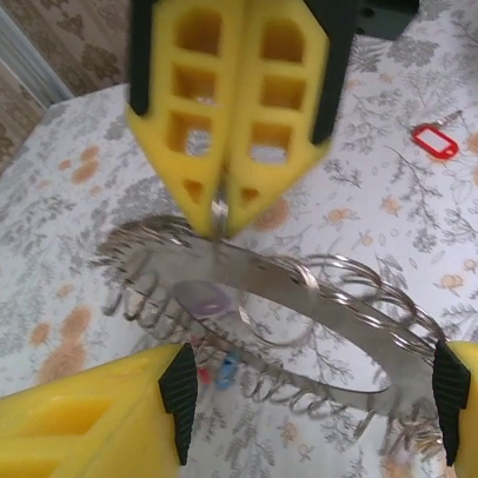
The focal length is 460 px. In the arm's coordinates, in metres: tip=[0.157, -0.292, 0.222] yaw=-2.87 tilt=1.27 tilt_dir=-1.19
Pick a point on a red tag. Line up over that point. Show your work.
Red tag: at (425, 135)
Where the gripper would land: below the picture
Offset right in the picture ≈ 0.045 m
Offset up in the picture ≈ 0.301 m
Picture right, in the arm's axes = (cos(yaw), sin(yaw)) = (cos(-2.87), sin(-2.87)) = (-0.963, -0.268)
Picture up, in the arm's axes = (-sin(yaw), cos(yaw)) = (0.268, -0.963)
Move = offset right · picture right + offset up · picture up = 0.045 · (-0.963, -0.268) + 0.301 · (0.268, -0.963) = (0.037, -0.302) m
Goal = tip + move = (0.157, -0.292) + (0.037, -0.302) = (0.194, -0.594) m
Length of the move = √(0.037² + (-0.302)²) = 0.304 m
Lined up before the move (within 0.02 m)? 0.304 ≥ 0.02, so no
